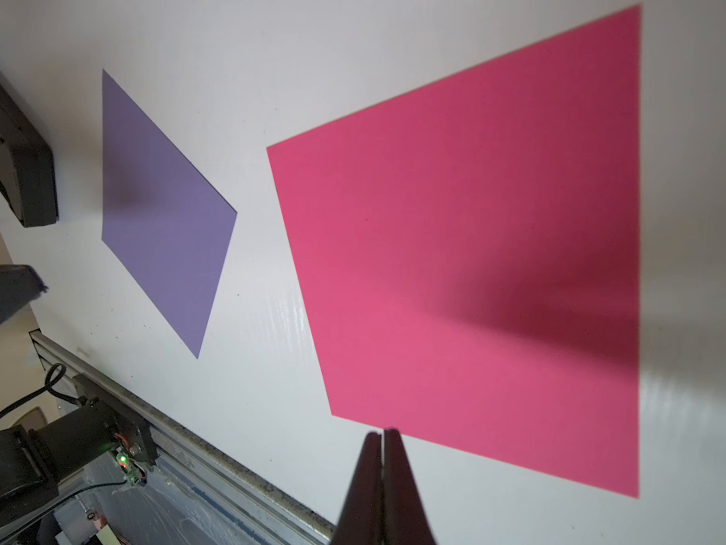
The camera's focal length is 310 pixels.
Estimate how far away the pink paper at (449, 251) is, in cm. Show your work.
Real span ≈ 14.1 cm
Edge pixels: (291, 251), (639, 252)
Span in pixels = √((639 - 291)² + (252 - 251)²) = 348 px
Depth = focal length × real span / span in pixels = 310 × 14.1 / 348 = 12.6 cm
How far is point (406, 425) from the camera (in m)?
0.159
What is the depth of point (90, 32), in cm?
20.0
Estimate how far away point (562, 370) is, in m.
0.114
